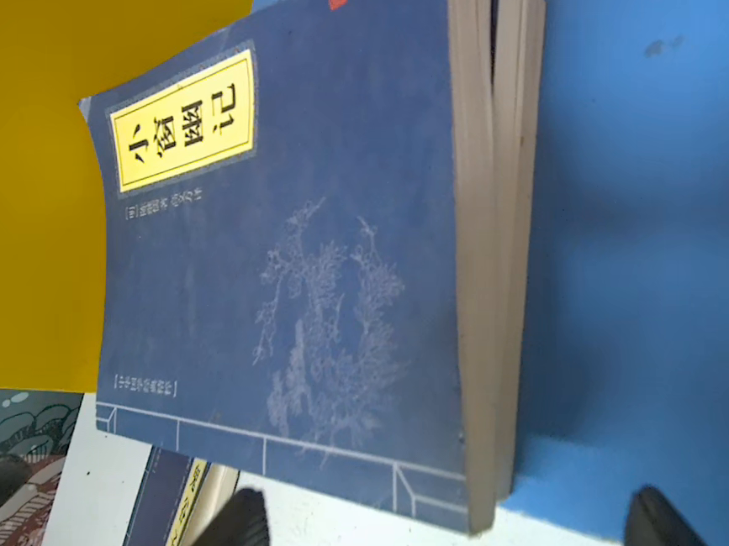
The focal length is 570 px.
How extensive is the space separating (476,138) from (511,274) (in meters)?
0.033

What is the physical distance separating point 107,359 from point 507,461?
177 mm

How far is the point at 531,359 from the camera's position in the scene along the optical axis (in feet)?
0.461

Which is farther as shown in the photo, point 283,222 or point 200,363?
point 200,363

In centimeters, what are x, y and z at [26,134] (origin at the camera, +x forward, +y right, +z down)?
(23.7, -12.9, -5.2)

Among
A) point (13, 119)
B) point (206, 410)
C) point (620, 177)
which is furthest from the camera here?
point (13, 119)

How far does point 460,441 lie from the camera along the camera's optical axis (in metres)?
0.124

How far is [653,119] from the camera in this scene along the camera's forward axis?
126 millimetres

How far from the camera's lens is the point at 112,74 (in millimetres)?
255

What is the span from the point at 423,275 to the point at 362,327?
0.89 inches

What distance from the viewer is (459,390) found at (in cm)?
12.4

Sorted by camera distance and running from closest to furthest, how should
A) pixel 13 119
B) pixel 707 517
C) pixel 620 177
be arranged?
pixel 707 517
pixel 620 177
pixel 13 119

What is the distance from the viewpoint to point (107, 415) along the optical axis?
0.249 metres

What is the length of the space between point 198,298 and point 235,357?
0.029 metres

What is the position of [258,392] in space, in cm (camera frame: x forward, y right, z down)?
(17.5, -2.9, 3.1)

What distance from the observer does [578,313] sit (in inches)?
5.26

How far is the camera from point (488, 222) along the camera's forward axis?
132 millimetres

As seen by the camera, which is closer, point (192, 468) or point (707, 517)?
point (707, 517)

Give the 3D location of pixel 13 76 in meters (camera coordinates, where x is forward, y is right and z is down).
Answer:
(0.232, -0.133, -0.073)

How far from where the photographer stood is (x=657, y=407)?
11.7 centimetres

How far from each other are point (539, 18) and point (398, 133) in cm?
5.5

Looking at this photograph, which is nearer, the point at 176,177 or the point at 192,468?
the point at 176,177

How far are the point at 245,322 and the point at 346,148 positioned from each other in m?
0.063
